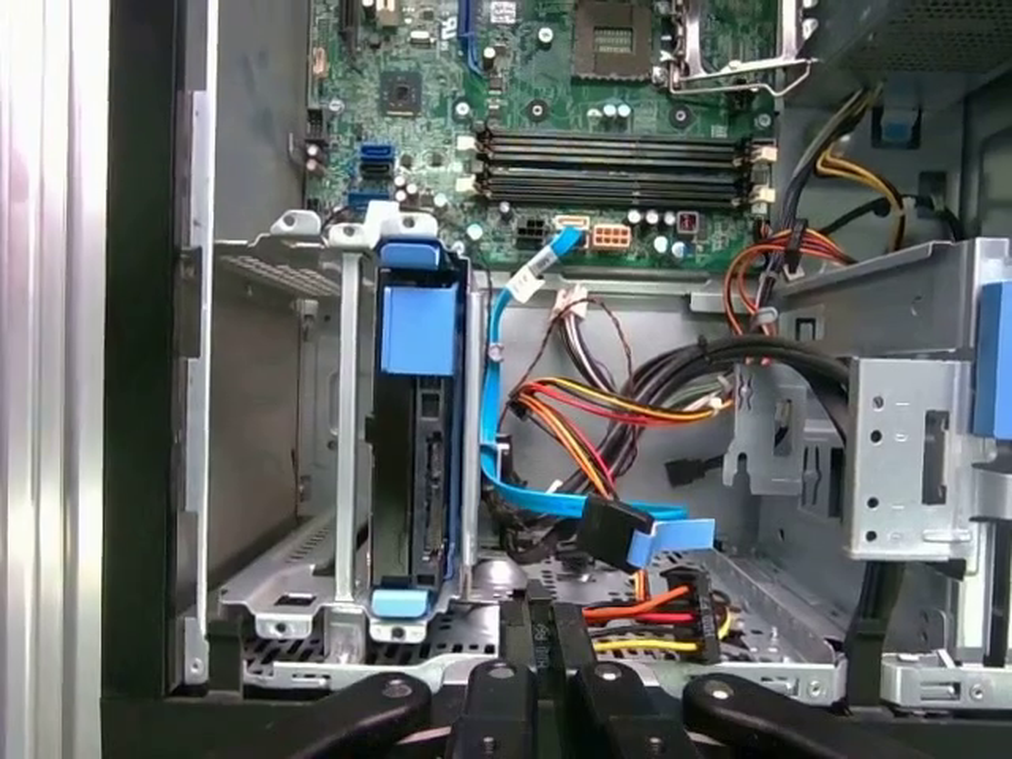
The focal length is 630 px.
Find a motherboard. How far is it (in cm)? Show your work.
Location: (514, 119)
Edges: (305, 137), (772, 137)
Apparent size = 772 - 305 = 467 px
Physical size ≈ 24.4 cm
Depth = focal length · physical size / apparent size = 630 · 24.4 / 467 = 32.9 cm
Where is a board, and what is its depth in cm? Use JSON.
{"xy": [388, 87], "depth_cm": 32.9}
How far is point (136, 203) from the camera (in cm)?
17.4
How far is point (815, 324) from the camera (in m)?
0.286
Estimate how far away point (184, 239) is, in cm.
18.0
